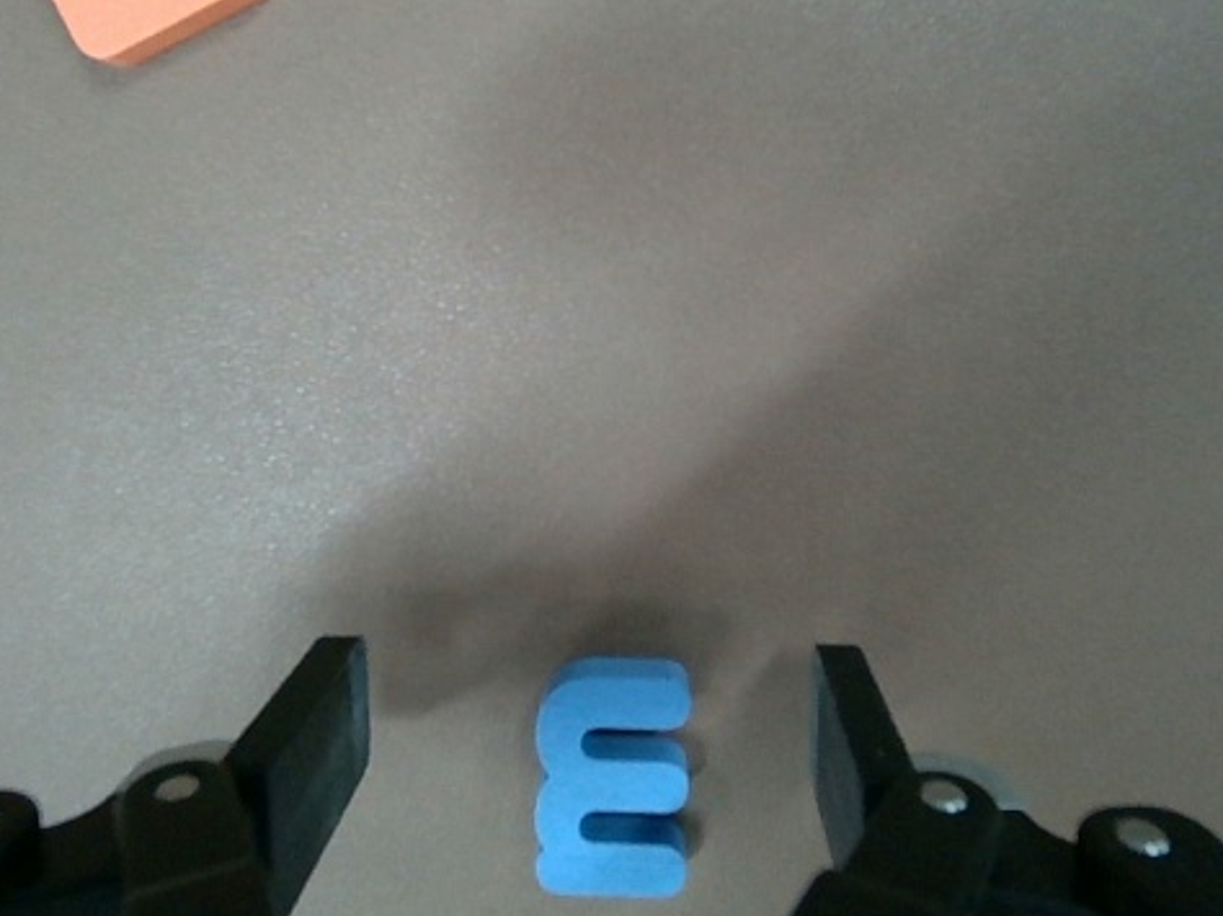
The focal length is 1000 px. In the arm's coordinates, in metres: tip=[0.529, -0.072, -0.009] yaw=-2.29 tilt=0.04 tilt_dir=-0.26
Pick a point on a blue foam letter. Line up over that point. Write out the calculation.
Blue foam letter: pixel (617, 780)
Spot straight below the gripper: (587, 711)
Gap right in the image ≈ 0.006 m
Gap up in the image ≈ -0.007 m
Image right, in the arm's axes = (cos(yaw), sin(yaw)) = (cos(-2.29), sin(-2.29)) = (-0.659, -0.752)
Image up, in the arm's axes = (-sin(yaw), cos(yaw)) = (0.752, -0.659)
Move = gap right × image right + gap up × image up = 0.006 × (-0.659, -0.752) + (-0.007) × (0.752, -0.659) = (-0.009, 0.000) m
Goal = tip + move = (0.529, -0.072) + (-0.009, 0.000) = (0.520, -0.072) m
Length of the move = √((-0.009)² + 0.000²) = 0.009 m
Lined up to begin with (within 0.02 m)? 0.009 < 0.02, so yes
